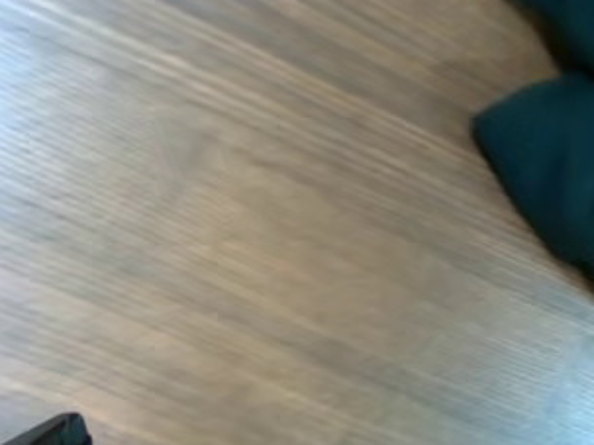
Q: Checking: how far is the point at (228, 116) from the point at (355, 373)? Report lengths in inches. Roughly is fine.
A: 4 in
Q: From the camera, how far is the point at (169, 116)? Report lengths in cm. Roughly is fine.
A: 21 cm
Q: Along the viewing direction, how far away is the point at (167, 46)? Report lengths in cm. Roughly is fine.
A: 21 cm
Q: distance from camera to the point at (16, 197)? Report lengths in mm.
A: 201 mm
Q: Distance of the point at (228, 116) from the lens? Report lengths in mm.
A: 213 mm
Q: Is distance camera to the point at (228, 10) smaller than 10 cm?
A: no
